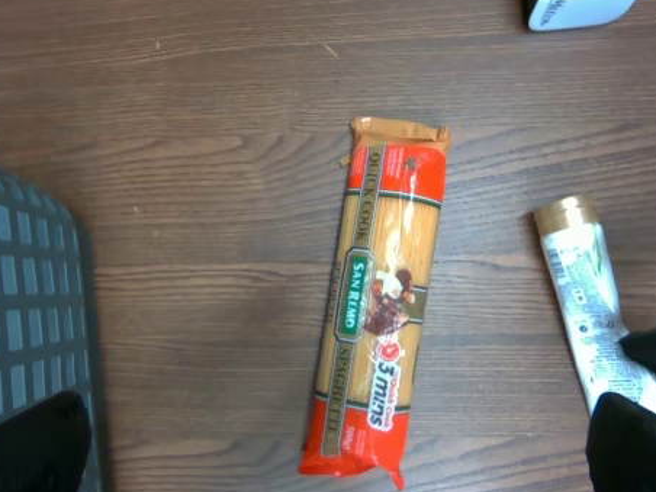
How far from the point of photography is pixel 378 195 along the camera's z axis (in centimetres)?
41.2

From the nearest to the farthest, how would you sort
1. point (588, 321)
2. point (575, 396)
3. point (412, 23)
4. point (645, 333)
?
1. point (645, 333)
2. point (588, 321)
3. point (575, 396)
4. point (412, 23)

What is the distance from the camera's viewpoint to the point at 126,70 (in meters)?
0.472

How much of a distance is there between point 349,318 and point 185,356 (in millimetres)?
162

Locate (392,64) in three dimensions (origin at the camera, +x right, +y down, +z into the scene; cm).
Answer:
(6.2, -17.5, 45.5)

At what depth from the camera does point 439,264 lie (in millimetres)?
434

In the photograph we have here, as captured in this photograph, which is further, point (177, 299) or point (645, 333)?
point (177, 299)

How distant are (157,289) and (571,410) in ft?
1.298

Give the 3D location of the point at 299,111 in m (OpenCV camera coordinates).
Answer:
(-0.027, -0.130, 0.456)

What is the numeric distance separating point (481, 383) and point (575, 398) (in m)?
0.084

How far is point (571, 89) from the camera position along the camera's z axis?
442 mm

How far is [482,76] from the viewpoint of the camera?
44.9cm

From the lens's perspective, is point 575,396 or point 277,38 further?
point 277,38

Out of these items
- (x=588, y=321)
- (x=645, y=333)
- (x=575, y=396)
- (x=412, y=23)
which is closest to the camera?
(x=645, y=333)

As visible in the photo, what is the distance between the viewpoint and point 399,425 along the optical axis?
39.3 cm

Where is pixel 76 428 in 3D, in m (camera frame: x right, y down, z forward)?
(-0.048, 0.035, 0.089)

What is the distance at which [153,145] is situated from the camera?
46.2cm

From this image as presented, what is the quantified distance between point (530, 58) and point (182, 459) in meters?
0.500

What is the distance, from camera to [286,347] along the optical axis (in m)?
0.437

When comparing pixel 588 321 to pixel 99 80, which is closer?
pixel 588 321

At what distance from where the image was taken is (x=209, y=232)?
0.451 metres

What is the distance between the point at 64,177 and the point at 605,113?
1.720 ft

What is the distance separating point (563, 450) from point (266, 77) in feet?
1.450
